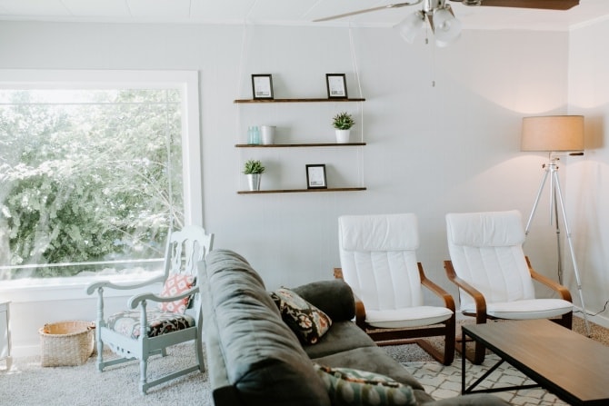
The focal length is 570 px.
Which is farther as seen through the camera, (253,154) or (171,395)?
(253,154)

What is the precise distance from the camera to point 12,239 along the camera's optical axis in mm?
4289

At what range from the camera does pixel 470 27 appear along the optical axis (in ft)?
15.4

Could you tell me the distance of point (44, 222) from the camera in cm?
434

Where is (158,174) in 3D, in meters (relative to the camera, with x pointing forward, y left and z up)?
(4.49, 1.16, 0.22)

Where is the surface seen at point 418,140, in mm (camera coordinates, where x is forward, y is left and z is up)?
(4688, -946, 520)

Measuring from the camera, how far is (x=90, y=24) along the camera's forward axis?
163 inches

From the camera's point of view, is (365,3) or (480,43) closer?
(365,3)

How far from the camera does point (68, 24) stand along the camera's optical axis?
4129 millimetres

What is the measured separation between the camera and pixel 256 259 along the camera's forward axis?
4.49 m

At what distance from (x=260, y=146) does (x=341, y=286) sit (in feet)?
4.63

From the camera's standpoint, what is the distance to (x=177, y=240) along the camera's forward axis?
414 cm

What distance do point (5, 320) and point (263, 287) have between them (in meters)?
2.22

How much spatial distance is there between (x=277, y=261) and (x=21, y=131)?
219cm

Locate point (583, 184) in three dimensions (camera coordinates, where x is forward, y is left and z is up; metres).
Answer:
(4.79, -2.36, 0.15)

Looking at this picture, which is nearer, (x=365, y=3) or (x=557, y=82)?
(x=365, y=3)

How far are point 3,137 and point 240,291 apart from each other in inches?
121

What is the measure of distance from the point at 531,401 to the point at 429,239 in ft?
5.74

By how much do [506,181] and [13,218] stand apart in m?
4.01

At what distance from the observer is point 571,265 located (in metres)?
4.95

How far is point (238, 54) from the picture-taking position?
4383 mm
